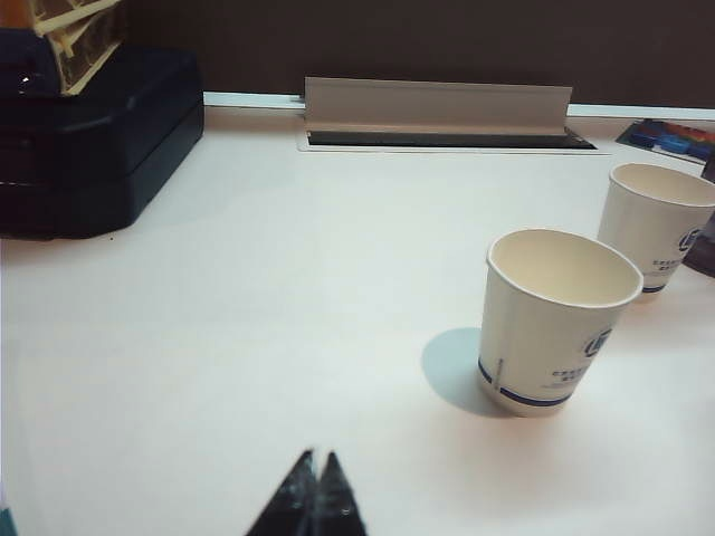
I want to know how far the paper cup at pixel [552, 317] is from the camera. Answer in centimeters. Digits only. 23.4
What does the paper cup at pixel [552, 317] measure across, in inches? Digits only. 2.6
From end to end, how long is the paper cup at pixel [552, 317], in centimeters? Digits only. 10.2
